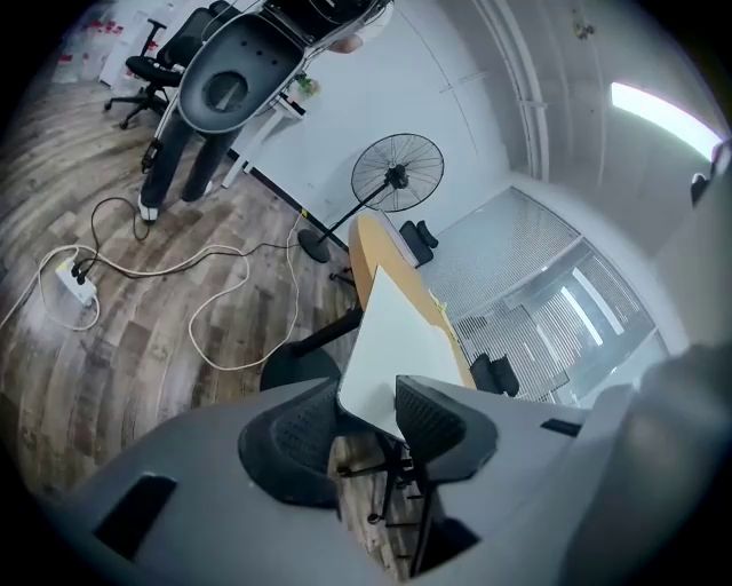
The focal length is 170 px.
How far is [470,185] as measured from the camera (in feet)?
5.718

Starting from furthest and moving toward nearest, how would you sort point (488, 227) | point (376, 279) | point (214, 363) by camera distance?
1. point (488, 227)
2. point (214, 363)
3. point (376, 279)

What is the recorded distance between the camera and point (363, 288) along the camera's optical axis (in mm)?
199

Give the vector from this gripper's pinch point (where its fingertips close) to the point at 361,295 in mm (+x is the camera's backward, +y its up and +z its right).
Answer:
(-87, 49, -14)

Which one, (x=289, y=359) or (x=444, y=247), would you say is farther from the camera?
(x=444, y=247)

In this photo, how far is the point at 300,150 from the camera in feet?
4.304

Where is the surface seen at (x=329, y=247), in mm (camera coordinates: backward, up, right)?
(-1915, 504, -424)

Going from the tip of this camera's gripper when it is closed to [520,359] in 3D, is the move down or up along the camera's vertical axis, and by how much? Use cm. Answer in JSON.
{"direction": "down", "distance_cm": 48.6}

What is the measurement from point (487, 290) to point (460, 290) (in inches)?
10.24

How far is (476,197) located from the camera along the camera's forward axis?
1839 millimetres

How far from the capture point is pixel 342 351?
3.928ft

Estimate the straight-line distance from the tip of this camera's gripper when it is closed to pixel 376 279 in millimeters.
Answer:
115

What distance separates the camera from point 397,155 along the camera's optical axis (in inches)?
45.71

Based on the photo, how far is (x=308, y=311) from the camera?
1.106m

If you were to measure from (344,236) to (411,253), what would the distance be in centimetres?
153.8

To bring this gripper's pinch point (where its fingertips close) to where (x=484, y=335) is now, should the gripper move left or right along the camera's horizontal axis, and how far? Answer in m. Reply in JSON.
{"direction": "right", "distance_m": 1.007}

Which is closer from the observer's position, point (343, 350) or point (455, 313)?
point (343, 350)

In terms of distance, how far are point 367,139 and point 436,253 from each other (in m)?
1.431

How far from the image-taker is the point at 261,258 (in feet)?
3.277

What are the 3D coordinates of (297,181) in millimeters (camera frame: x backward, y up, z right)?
(-1527, 1138, -711)

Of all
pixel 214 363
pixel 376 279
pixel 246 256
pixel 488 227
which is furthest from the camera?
pixel 488 227

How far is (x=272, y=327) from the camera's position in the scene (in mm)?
818

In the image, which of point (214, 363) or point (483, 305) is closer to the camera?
point (214, 363)

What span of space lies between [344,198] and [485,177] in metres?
1.796

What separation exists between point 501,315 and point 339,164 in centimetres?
208.9

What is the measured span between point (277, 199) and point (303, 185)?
0.307 m

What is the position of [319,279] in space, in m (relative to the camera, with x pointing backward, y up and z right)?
(-1.418, 0.100, -0.399)
